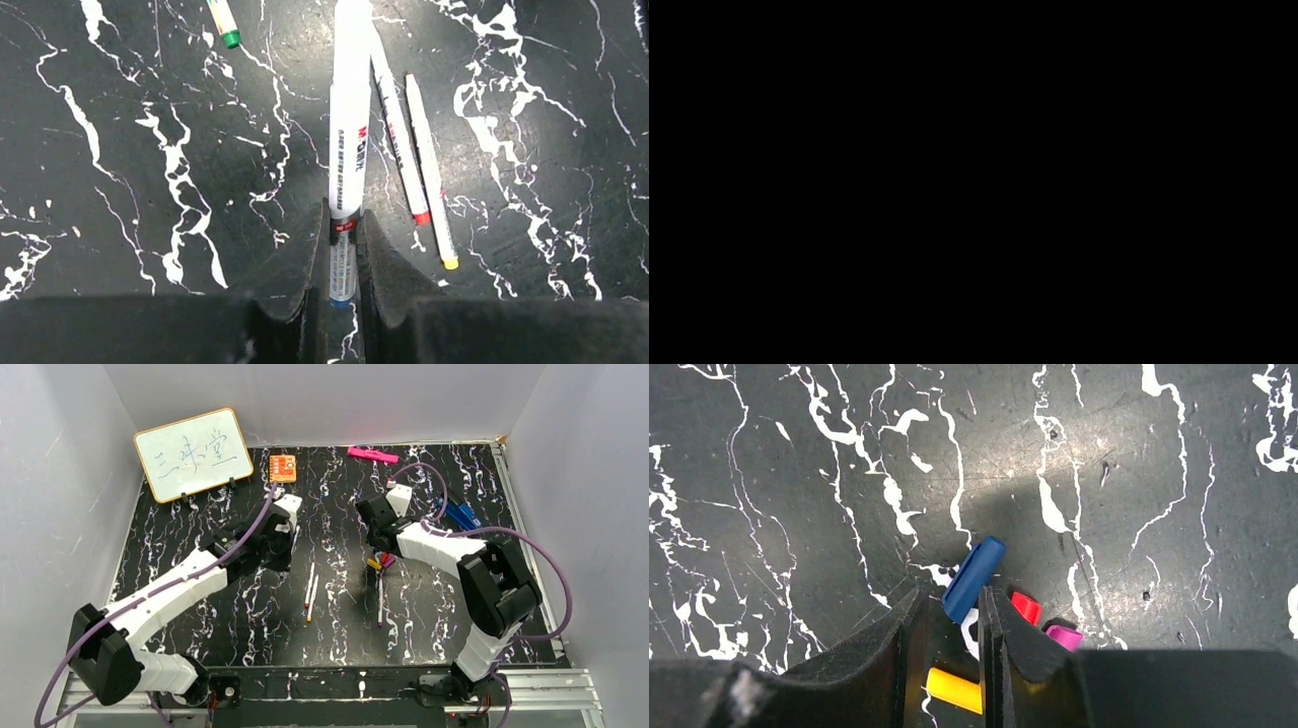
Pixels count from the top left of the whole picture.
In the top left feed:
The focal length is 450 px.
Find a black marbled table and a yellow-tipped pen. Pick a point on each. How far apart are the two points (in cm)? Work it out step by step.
Black marbled table: pixel (129, 169), depth ~ 27.6 cm
Yellow-tipped pen: pixel (432, 175), depth ~ 28.1 cm
Offset in the image plane ~ 18.8 cm
Depth offset = 28.1 - 27.6 = 0.5 cm
Straight-line distance = sqrt(offset in the image plane**2 + depth offset**2) = sqrt(18.8**2 + 0.5**2) = 18.8 cm
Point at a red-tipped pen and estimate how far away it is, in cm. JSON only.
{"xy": [397, 141], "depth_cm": 27.6}
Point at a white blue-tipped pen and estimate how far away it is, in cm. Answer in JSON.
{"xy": [350, 101], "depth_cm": 10.8}
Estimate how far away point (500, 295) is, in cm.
30.7
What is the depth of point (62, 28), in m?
0.260
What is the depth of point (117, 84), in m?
0.267
